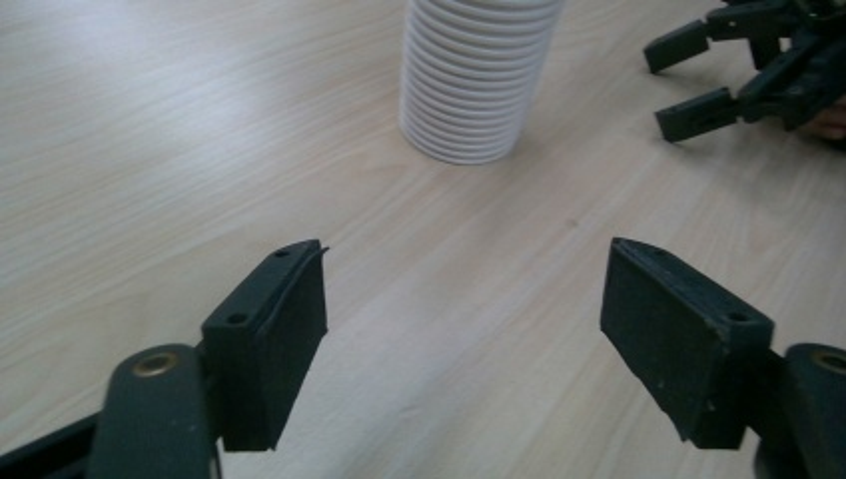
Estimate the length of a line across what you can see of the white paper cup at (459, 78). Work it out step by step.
True size ≈ 6.9 cm
Edge pixels: (401, 75), (535, 83)
Size in the image = √((535 − 401)² + (83 − 75)²) = 134 px
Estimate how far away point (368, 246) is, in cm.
20.2
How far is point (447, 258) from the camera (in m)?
0.20
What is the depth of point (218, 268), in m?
0.19
